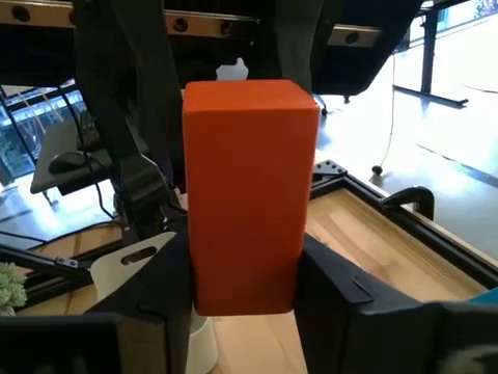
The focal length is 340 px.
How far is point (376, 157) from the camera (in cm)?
229.0
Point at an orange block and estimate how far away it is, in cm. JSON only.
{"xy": [251, 118], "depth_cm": 7.2}
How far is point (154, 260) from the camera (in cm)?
8.3
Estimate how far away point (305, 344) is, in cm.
8.5
